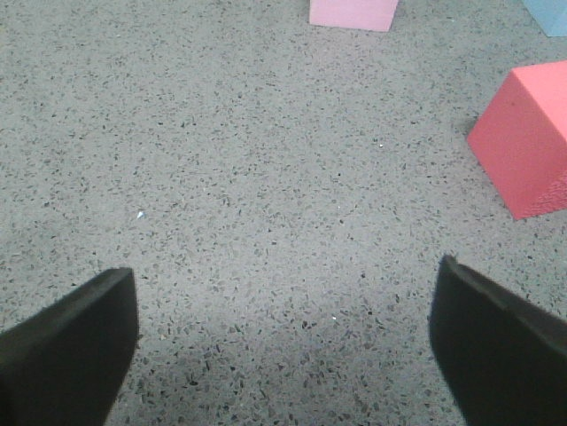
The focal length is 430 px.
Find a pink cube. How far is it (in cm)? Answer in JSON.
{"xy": [518, 138], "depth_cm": 23.8}
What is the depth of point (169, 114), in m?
0.278
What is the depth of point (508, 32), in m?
0.350
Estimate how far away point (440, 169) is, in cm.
26.9
